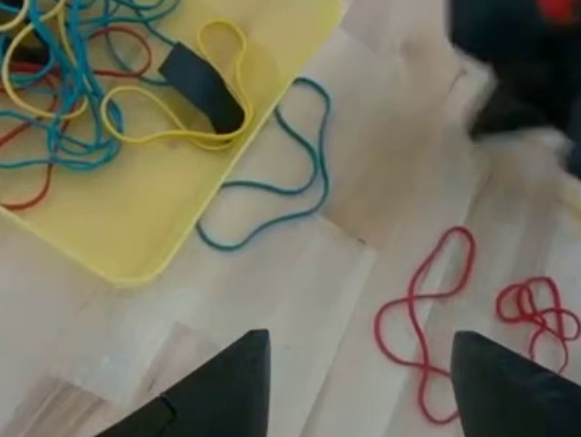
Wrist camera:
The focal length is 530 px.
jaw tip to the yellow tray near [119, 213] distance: 19.7 cm
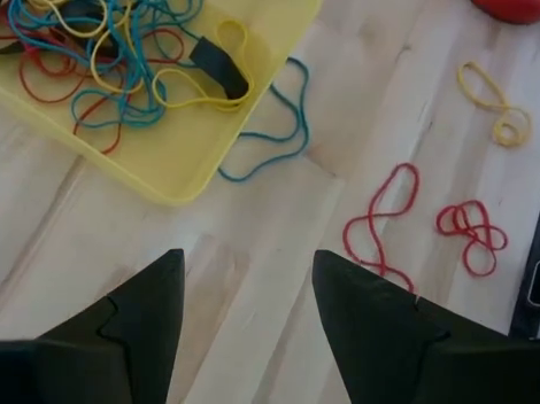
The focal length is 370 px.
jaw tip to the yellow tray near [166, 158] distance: 18.1 cm
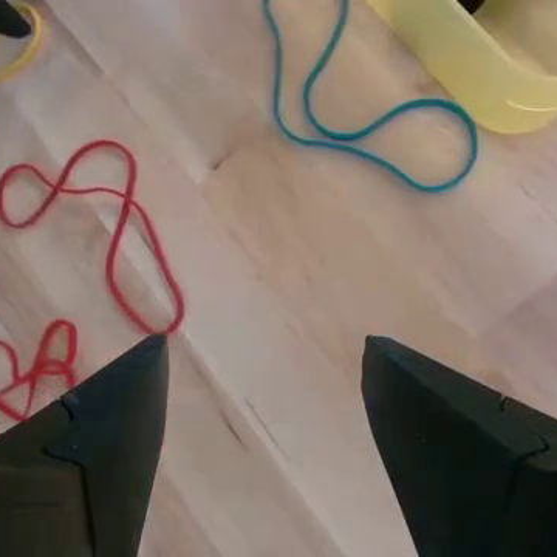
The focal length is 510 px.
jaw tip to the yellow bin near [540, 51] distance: 17.1 cm
